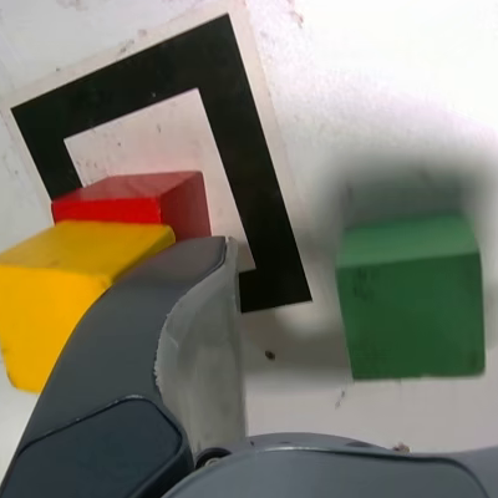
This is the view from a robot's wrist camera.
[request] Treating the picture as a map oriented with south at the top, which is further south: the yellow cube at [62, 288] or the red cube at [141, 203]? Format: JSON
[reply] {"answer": "the red cube"}
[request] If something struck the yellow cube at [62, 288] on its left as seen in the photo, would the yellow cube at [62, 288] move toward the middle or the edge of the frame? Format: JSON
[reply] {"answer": "the middle"}
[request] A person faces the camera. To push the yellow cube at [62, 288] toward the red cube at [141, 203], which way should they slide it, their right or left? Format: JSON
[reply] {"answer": "left"}
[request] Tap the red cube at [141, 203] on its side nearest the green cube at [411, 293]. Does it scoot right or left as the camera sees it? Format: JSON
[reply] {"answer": "left"}
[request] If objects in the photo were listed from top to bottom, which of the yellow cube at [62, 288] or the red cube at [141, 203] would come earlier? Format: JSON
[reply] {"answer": "the red cube"}
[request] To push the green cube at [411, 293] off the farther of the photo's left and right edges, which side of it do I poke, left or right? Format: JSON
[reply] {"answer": "right"}
